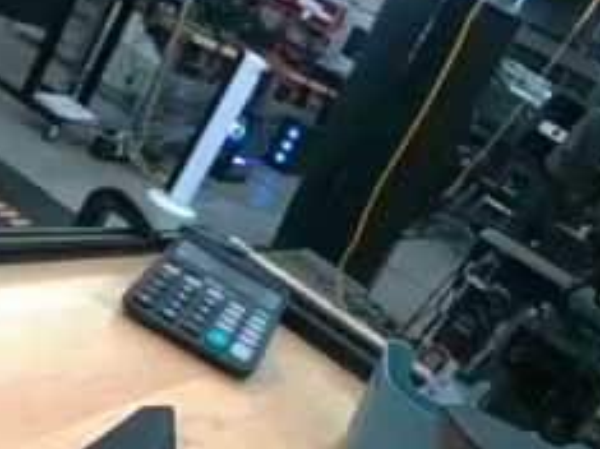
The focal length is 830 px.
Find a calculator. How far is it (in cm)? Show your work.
Location: (205, 297)
Edge pixels: (153, 266), (272, 335)
Span in pixels = sqrt((272 - 153)**2 + (335 - 266)**2) = 138 px
True span ~ 11.6 cm
Depth = focal length * true span / span in pixels = 830 * 11.6 / 138 = 69.8 cm
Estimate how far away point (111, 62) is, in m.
5.358
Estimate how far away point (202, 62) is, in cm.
524.9
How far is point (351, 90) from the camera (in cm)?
471.9
